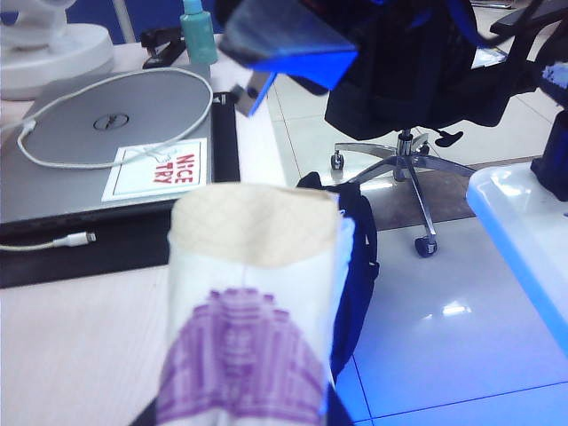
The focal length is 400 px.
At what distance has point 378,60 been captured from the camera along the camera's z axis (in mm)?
981

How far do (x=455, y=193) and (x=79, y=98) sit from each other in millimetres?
1406

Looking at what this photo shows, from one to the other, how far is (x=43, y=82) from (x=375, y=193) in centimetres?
125.5

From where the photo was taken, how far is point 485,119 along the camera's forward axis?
1083 millimetres

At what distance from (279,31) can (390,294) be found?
1200mm

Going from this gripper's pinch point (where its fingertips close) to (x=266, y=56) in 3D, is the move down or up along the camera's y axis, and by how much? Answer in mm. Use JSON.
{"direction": "up", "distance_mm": 86}

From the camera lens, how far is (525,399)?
0.990 m

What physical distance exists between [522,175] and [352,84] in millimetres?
713

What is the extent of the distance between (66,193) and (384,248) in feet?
3.826

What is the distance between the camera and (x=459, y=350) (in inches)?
43.16

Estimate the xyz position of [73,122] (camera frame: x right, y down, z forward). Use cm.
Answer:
(-25.4, -10.6, 47.2)

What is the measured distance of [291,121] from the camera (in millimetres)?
2100

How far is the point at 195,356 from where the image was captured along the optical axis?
0.078m

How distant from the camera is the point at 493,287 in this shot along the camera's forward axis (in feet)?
4.072

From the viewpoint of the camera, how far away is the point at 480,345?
110.1 cm

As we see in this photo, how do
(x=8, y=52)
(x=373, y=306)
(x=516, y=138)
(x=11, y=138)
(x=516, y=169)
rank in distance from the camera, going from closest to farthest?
(x=516, y=169)
(x=11, y=138)
(x=8, y=52)
(x=373, y=306)
(x=516, y=138)

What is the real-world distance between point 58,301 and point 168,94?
312 mm

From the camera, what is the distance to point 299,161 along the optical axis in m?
1.822

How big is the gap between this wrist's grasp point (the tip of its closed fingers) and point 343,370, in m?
1.063

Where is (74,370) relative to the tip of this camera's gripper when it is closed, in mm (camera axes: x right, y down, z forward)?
(-129, 62, 163)

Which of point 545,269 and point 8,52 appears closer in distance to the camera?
point 545,269

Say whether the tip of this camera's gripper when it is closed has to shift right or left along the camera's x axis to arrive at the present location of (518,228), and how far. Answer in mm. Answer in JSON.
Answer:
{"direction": "right", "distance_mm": 199}

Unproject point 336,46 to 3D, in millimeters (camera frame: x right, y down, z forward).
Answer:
(17, -62, 150)

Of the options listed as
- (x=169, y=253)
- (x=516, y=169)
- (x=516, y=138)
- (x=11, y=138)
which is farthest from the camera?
(x=516, y=138)

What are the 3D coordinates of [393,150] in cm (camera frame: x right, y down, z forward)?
(39.1, -24.4, 154.4)

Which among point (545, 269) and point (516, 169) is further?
point (516, 169)

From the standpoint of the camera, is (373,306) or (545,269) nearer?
(545,269)
